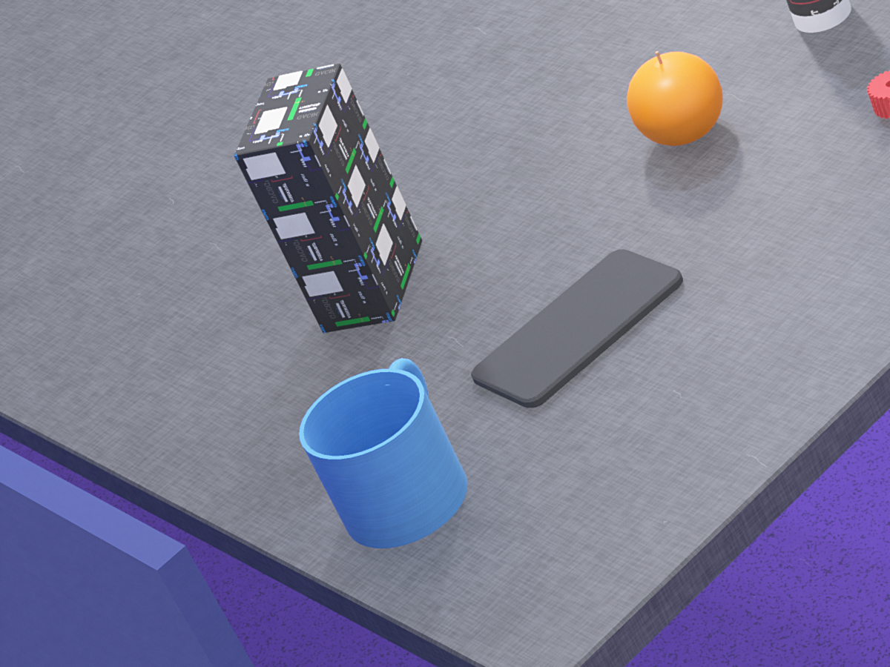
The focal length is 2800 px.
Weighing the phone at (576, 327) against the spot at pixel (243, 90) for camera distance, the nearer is the phone at (576, 327).
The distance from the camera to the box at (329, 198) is 1.98 m.
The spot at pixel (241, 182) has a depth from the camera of 2.28 m.
